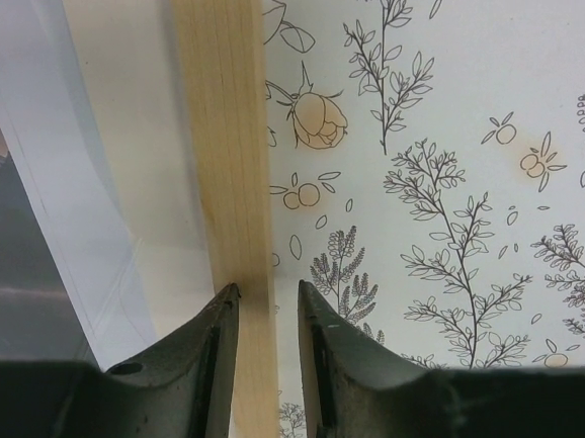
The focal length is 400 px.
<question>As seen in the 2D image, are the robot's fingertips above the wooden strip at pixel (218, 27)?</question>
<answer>No.</answer>
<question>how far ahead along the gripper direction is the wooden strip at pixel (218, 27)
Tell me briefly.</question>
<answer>Still 35 millimetres.</answer>
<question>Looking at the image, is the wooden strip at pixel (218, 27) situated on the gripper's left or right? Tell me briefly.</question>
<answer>The wooden strip at pixel (218, 27)? left.</answer>
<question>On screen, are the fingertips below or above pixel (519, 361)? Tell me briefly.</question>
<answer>The fingertips appear above pixel (519, 361) in the picture.</answer>
